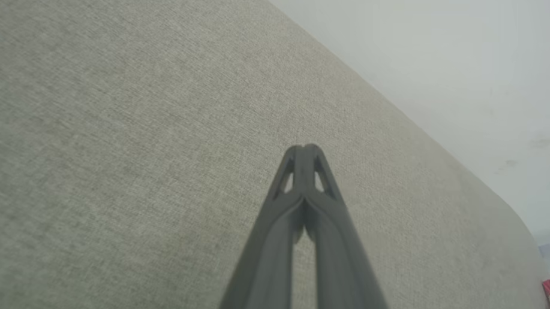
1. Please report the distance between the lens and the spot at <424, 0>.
50 cm
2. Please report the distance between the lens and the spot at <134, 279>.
15 cm
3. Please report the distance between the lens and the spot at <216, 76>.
24 cm
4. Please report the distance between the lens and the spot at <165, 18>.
24 cm
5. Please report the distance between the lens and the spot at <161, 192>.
18 cm
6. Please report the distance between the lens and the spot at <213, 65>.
24 cm
